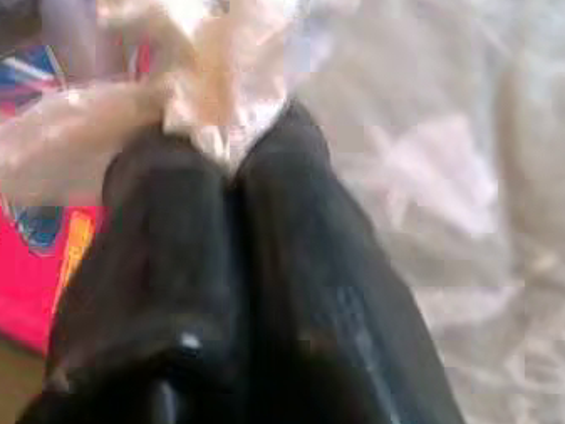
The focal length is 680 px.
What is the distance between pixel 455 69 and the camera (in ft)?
0.768

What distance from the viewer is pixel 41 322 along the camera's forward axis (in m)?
0.163

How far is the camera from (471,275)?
0.206m

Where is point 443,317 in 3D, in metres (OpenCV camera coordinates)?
(0.046, 0.031, 0.200)

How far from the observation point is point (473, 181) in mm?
219

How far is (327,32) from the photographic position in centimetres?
22.7

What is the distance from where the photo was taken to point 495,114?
23.0 centimetres

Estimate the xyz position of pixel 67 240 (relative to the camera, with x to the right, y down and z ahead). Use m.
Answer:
(-0.057, 0.008, 0.172)

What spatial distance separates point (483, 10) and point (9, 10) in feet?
0.518

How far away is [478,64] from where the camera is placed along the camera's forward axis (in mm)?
237

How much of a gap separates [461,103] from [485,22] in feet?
0.115

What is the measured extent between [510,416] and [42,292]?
0.132 m

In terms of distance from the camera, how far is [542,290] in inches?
8.24

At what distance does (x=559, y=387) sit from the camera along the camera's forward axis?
0.199 m

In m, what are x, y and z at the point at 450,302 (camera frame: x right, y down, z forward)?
(0.048, 0.027, 0.202)

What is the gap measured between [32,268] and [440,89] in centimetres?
14.1
